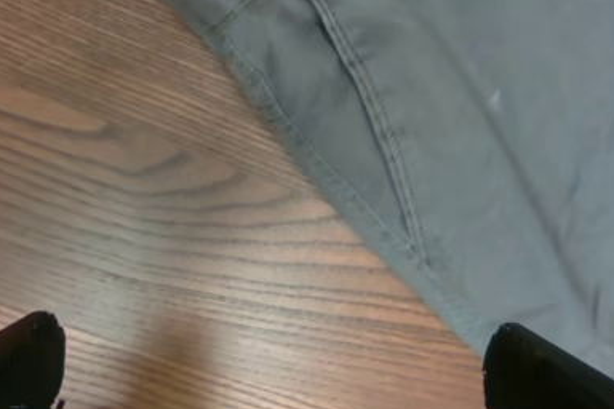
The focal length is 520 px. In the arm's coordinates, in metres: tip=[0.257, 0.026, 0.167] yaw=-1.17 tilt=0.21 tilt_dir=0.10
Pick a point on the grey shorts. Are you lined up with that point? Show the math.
Grey shorts: pixel (494, 34)
Spot straight below the gripper: (255, 137)
Offset right in the picture ≈ 0.119 m
Offset up in the picture ≈ 0.052 m
Picture right, in the arm's axes = (cos(yaw), sin(yaw)) = (cos(-1.17), sin(-1.17)) = (0.390, -0.921)
Picture up, in the arm's axes = (-sin(yaw), cos(yaw)) = (0.921, 0.390)
Move = offset right × picture right + offset up × picture up = 0.119 × (0.390, -0.921) + 0.052 × (0.921, 0.390) = (0.094, -0.089) m
Goal = tip + move = (0.257, 0.026) + (0.094, -0.089) = (0.351, -0.063) m
Length of the move = √(0.094² + (-0.089)²) = 0.129 m
Lined up (within 0.02 m)? 0.129 ≥ 0.02, so no
